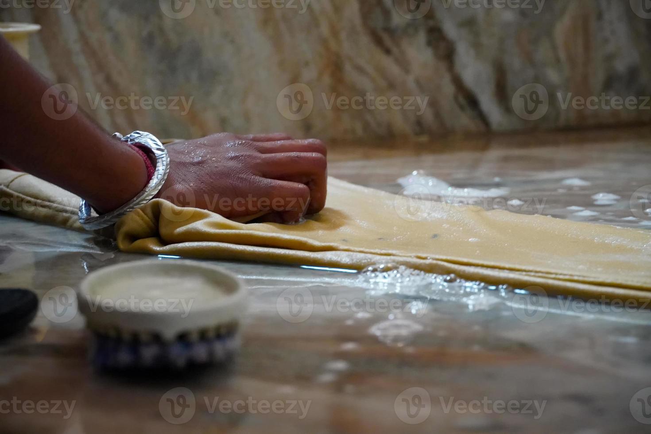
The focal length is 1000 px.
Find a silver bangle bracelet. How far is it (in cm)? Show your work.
Pixel: (142, 195)
Endpoints: (94, 230), (162, 144)
Apparent size = √((162 - 94)² + (230 - 144)²) = 110 px
True size ≈ 6.3 cm
Distance from the camera = focal length × true size / apparent size = 1000 × 6.3 / 110 = 57.3 cm
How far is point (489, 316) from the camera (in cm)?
48.2
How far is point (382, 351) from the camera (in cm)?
45.2
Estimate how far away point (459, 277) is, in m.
0.521
